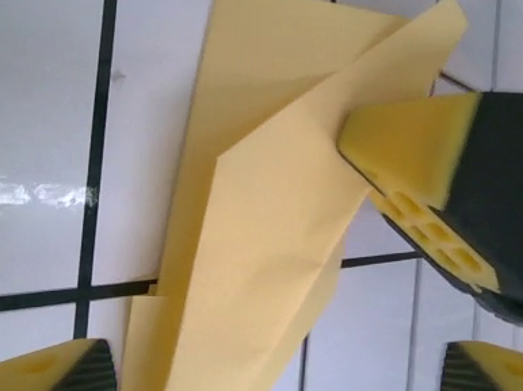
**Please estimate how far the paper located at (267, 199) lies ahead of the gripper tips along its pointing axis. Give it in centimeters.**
7.6 centimeters

